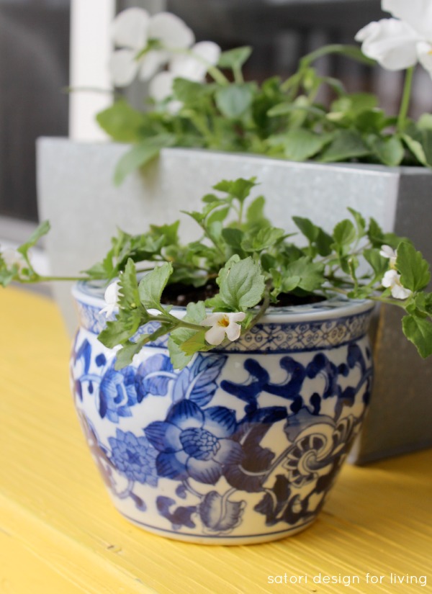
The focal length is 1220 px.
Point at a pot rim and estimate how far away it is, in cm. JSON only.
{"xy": [271, 315], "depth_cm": 50.1}
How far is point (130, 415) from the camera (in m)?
0.511
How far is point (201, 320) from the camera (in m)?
0.477
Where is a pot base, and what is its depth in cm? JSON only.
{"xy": [220, 538], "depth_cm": 52.9}
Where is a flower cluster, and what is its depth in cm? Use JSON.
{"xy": [158, 52], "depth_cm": 77.0}
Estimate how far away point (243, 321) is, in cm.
48.4
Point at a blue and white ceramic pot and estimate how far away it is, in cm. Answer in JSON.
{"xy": [226, 423], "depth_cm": 50.0}
